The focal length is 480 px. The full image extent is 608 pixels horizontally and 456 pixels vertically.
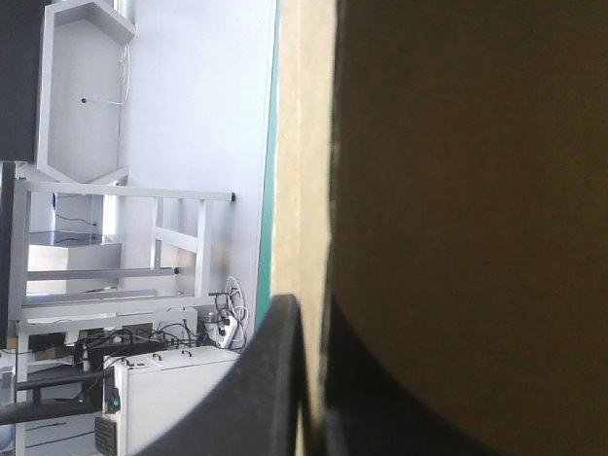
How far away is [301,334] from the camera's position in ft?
0.339

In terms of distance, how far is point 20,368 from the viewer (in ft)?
8.149

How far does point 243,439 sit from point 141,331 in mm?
3256

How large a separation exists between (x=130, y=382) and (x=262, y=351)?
2.478 m

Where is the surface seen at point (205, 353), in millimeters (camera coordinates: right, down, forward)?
(-561, 715, 2794)

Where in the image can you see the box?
(301, 138)

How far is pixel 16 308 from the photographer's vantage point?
2310 millimetres

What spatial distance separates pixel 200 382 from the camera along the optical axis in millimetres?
2564

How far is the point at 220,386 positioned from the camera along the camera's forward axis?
7.9 cm

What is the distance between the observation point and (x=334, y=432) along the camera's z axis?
0.066 metres

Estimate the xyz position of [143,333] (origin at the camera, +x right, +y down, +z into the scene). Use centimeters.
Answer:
(-101.4, 66.2, 308.6)

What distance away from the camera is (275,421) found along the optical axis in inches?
2.70

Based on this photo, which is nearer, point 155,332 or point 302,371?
point 302,371

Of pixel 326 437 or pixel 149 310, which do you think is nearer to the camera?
pixel 326 437

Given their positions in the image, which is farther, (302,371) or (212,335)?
(212,335)

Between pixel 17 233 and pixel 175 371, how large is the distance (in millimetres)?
993

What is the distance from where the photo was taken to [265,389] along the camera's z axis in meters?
0.078
